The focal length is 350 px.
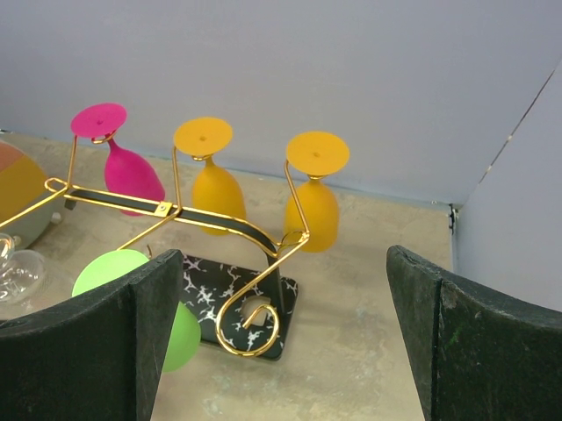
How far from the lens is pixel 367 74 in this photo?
1.849ft

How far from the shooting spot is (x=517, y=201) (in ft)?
1.716

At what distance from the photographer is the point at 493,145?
0.611 m

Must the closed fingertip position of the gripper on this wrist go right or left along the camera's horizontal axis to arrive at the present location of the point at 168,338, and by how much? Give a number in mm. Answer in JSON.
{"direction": "left", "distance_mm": 44}

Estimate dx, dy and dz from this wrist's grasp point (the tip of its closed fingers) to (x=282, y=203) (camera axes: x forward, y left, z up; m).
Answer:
(0.588, 0.008, 0.041)

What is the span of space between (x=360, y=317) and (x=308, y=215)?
0.787 ft

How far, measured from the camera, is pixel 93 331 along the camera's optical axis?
8.0cm

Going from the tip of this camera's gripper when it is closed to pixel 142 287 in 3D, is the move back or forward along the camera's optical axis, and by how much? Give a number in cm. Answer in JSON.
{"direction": "back", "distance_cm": 4.3}

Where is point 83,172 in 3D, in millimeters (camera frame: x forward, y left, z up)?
(801, 476, 100)

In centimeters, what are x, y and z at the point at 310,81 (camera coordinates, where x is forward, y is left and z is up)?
(59.7, -4.1, 23.3)

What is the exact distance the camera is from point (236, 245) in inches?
26.62

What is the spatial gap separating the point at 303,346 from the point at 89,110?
484 millimetres

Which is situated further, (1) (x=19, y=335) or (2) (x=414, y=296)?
(2) (x=414, y=296)

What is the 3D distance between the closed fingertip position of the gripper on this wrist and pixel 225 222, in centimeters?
22.7

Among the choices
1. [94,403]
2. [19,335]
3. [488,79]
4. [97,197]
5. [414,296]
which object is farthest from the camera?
[488,79]

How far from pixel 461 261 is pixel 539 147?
0.880 ft

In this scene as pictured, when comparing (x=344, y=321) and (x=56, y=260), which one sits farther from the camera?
(x=56, y=260)

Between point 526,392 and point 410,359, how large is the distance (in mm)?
60

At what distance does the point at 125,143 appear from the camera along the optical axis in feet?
2.733

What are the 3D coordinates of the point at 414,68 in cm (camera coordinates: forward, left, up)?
(53.8, -20.2, 23.0)

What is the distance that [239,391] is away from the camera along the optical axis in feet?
1.728

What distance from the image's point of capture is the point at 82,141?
2.806 feet

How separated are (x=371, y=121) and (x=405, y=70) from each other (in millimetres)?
110

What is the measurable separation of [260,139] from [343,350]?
1.444 feet

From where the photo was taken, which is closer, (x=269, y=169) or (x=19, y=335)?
(x=19, y=335)

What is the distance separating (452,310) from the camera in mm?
91

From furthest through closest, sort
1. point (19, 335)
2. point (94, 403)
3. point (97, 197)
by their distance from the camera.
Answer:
point (97, 197), point (94, 403), point (19, 335)
